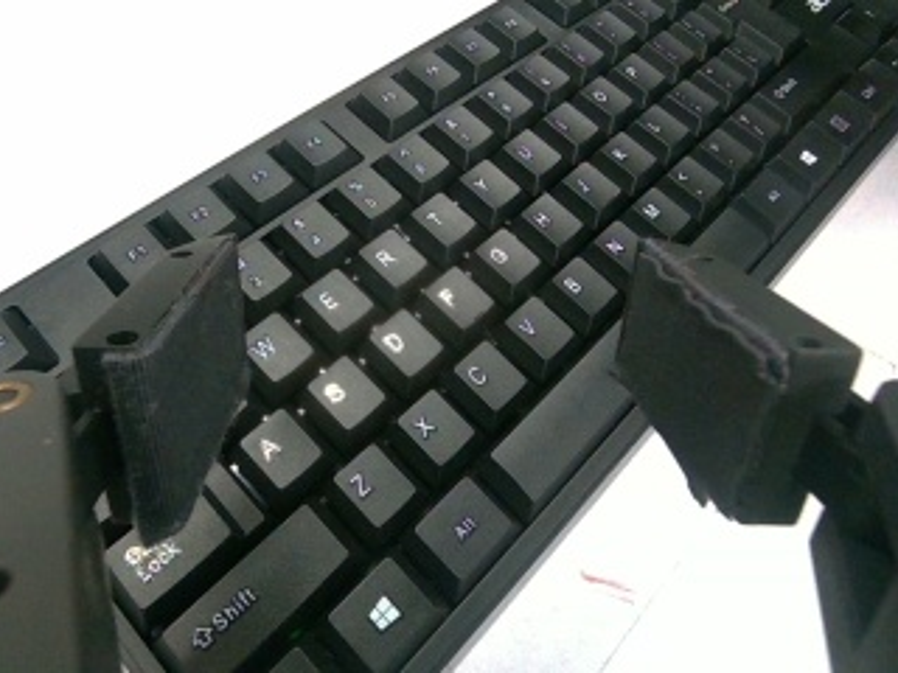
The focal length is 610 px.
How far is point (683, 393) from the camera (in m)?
0.091
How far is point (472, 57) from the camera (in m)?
0.190
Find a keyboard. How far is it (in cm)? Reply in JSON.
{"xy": [587, 124], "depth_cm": 18.4}
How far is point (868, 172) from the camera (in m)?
0.220
